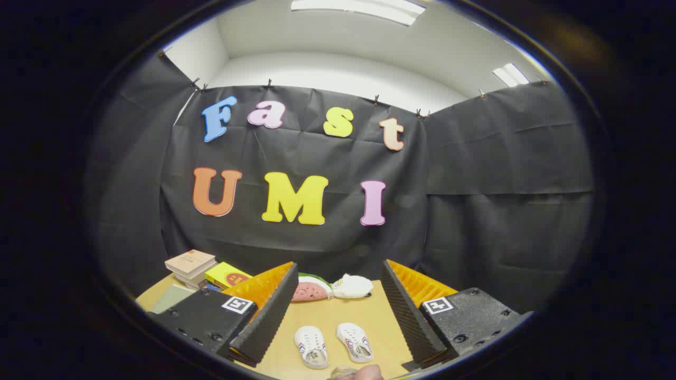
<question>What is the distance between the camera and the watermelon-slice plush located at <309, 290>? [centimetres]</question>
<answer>about 59.5 centimetres</answer>
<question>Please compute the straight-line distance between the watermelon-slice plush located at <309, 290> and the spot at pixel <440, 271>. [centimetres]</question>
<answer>about 75.9 centimetres</answer>
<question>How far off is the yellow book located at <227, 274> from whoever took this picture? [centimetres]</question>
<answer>about 52.9 centimetres</answer>
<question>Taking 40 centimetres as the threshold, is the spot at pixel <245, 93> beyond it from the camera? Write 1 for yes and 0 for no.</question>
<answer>1</answer>
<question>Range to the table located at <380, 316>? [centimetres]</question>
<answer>about 48.2 centimetres</answer>
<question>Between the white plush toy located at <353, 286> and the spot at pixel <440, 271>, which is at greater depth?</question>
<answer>the spot at pixel <440, 271></answer>
